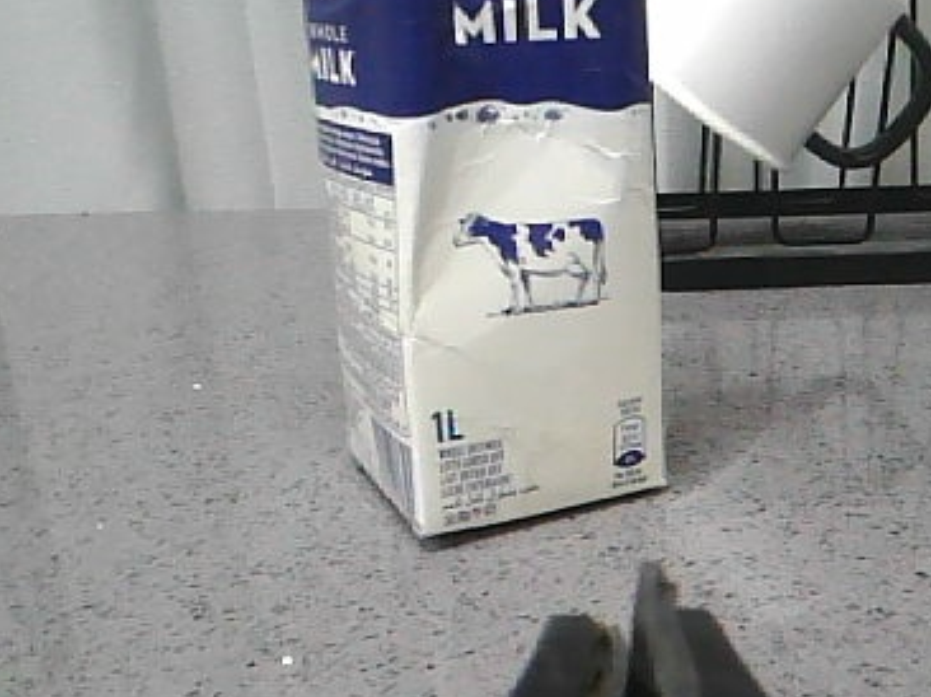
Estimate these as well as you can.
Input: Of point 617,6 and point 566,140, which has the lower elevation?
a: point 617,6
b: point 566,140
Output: b
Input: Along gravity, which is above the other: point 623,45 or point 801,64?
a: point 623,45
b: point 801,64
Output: a
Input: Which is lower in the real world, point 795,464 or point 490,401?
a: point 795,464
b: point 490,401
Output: a
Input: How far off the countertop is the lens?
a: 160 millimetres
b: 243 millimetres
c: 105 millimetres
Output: a
